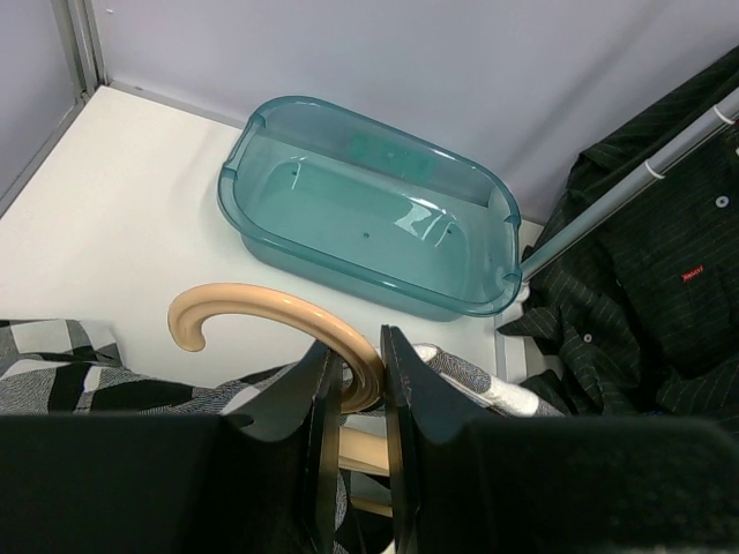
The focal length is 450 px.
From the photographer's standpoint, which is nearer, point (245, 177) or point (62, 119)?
point (245, 177)

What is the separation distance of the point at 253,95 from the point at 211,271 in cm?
27.2

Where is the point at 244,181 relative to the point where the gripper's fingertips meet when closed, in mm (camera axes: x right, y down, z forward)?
(-145, -134, 370)

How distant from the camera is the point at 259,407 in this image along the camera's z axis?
0.08 m

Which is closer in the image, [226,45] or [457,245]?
[226,45]

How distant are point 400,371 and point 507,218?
54.6 cm

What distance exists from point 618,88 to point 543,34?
128 millimetres

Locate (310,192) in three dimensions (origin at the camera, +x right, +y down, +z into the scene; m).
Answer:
(-0.084, -0.122, 0.616)

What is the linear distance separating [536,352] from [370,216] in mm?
287

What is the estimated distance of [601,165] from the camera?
24.19 inches

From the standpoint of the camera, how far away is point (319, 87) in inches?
23.57

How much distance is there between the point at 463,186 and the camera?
65.6cm

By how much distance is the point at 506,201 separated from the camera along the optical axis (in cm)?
61.4

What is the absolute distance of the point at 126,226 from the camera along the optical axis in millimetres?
502

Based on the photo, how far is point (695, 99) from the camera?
525 mm

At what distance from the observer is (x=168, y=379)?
43.3 cm

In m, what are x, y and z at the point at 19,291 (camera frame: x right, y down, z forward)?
(-0.341, 0.010, 0.431)

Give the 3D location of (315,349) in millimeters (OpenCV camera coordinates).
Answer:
(-15, 18, 120)

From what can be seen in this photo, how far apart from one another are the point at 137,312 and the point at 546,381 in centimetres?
45.3

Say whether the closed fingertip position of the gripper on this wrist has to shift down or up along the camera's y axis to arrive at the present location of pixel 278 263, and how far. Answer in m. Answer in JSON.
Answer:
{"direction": "up", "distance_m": 0.039}

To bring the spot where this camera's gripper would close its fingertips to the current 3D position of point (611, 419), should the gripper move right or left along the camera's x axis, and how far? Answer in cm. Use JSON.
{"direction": "right", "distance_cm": 2.0}

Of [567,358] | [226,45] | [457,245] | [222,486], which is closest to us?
[222,486]

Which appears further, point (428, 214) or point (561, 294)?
point (428, 214)

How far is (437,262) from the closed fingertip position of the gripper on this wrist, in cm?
48.5

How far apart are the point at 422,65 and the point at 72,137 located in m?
0.44

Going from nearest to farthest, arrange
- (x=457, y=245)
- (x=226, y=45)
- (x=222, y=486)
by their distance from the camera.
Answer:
(x=222, y=486), (x=226, y=45), (x=457, y=245)

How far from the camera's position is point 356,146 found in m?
0.63
